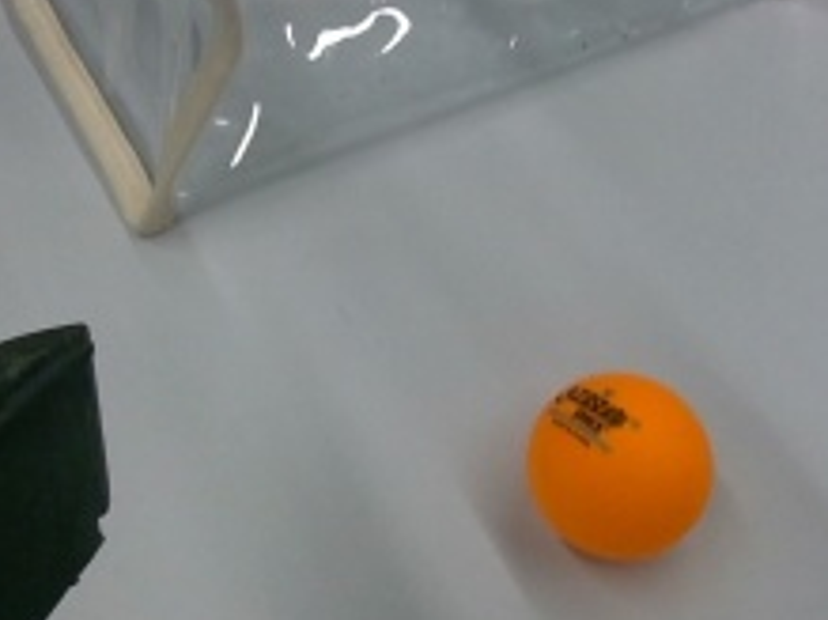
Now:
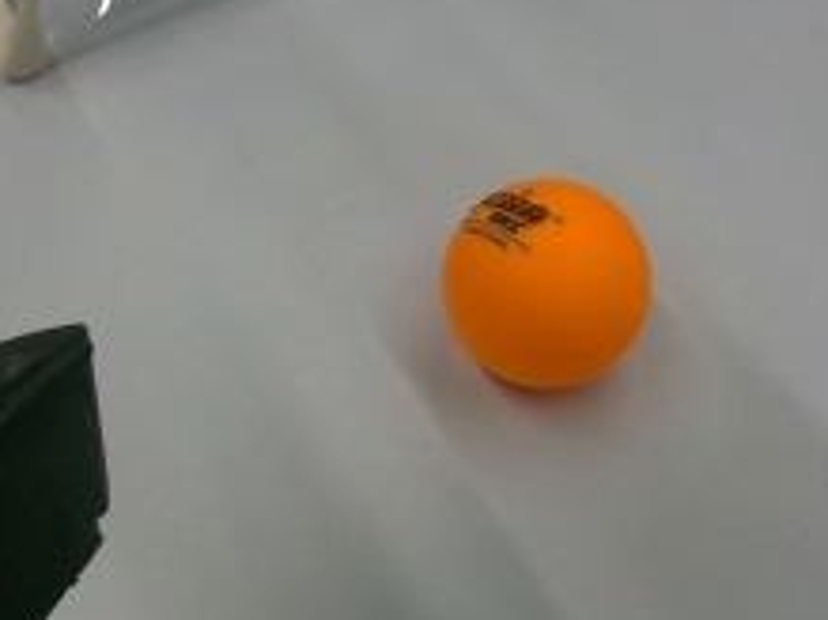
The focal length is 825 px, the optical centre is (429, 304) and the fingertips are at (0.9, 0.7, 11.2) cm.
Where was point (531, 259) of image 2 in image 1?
[611, 457]
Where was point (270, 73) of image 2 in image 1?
[371, 236]
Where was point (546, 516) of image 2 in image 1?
out of view
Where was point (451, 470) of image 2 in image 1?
out of view
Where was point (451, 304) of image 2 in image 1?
[535, 482]
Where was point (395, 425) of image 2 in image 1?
[480, 585]
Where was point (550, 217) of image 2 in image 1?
[629, 421]
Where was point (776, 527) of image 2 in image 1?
out of view
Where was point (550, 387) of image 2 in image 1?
[622, 559]
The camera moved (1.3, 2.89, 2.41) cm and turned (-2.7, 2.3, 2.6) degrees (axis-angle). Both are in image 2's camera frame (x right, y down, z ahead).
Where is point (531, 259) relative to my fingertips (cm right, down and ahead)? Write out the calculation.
Match in image 1: (611, 457)
Lens distortion: small
With the camera's turn undone = (611, 457) rotated by (2.7, -2.3, -2.6) degrees = (581, 409)
Shift in y = 409 - 259 = 150 px
Pixels from centre = 409 - 304 = 105 px
Depth = (focal length × move down - pixels from centre × move ahead) / shift = (825 × 2.89 - 105 × 2.41) / 150 = (2384.25 - 253.05) / 150 = 2131.2 / 150 = 14.2 cm
Right of the camera = (x - centre x) × depth / focal length = (531 - 429) × 14.2 / 825 = 1.8 cm
Down from the camera = (y - centre y) × depth / focal length = (259 - 304) × 14.2 / 825 = -0.8 cm
From the fingertips = (right, down, depth) - fingertips = (1.8, -0.8, 14.2) - (0.9, 0.7, 11.2) = (0.9, -1.5, 3.0) cm
Would closing now pinch that exact spot? no
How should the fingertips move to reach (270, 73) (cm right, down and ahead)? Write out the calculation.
Match in image 1: (371, 236)
Lens distortion: small
With the camera's turn undone = (371, 236) rotated by (2.7, -2.3, -2.6) degrees = (333, 200)
Shift in y = 200 - 73 = 127 px
Pixels from centre = 200 - 304 = -104 px
Depth = (focal length × move down - pixels from centre × move ahead) / shift = (825 × 2.89 - (-104) × 2.41) / 127 = (2384.25 - (-250.64)) / 127 = 2634.89 / 127 = 20.7 cm
Right of the camera = (x - centre x) × depth / focal length = (270 - 429) × 20.7 / 825 = -4.0 cm
Down from the camera = (y - centre y) × depth / focal length = (73 - 304) × 20.7 / 825 = -5.8 cm
From the fingertips = (right, down, depth) - fingertips = (-4.0, -5.8, 20.7) - (0.9, 0.7, 11.2) = (-4.9, -6.5, 9.5) cm
Would closing now pinch that exact spot? no
